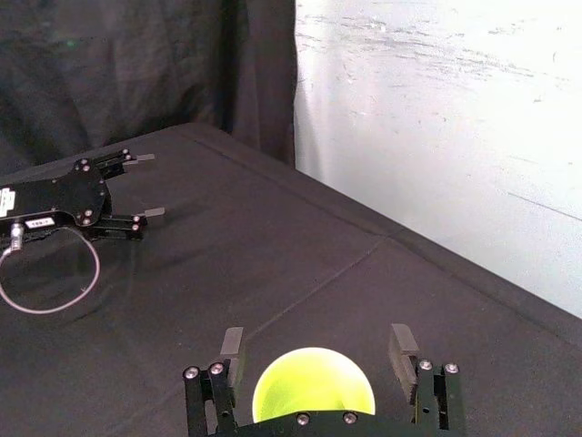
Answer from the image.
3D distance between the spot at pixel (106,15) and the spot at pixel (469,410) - 76.9 cm
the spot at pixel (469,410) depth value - 27.8 cm
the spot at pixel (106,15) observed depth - 61.8 cm
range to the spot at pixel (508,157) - 58.0 cm
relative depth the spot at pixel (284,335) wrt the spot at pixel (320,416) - 22.7 cm
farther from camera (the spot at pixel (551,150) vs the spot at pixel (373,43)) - the spot at pixel (373,43)
